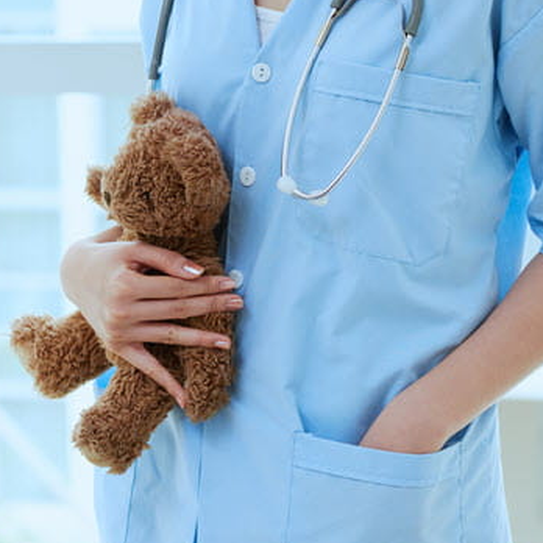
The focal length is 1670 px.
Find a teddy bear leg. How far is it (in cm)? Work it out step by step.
Location: (122, 420)
Edge pixels: (91, 461), (152, 379)
Size in the image = √((152 - 91)² + (461 - 379)²) = 102 px
Physical size ≈ 7.3 cm
Distance = focal length · physical size / size in the image = 1670 · 7.3 / 102 = 119.5 cm
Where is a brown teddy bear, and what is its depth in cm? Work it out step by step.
Location: (170, 217)
Edge pixels: (105, 464), (180, 108)
Size in the image = √((180 - 105)² + (464 - 108)²) = 364 px
Physical size ≈ 25.6 cm
Distance = focal length · physical size / size in the image = 1670 · 25.6 / 364 = 117.5 cm
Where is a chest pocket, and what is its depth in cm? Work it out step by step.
Location: (389, 164)
Edge pixels: (375, 66), (390, 259)
Size in the image = √((390 - 375)² + (259 - 66)²) = 194 px
Physical size ≈ 13.1 cm
Distance = focal length · physical size / size in the image = 1670 · 13.1 / 194 = 112.8 cm
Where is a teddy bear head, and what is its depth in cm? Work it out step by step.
Location: (163, 173)
Edge pixels: (163, 236), (164, 92)
Size in the image = √((164 - 163)² + (236 - 92)²) = 144 px
Physical size ≈ 9.9 cm
Distance = focal length · physical size / size in the image = 1670 · 9.9 / 144 = 114.8 cm
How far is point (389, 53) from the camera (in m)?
1.116
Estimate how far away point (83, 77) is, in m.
1.496
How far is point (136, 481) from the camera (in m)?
1.277
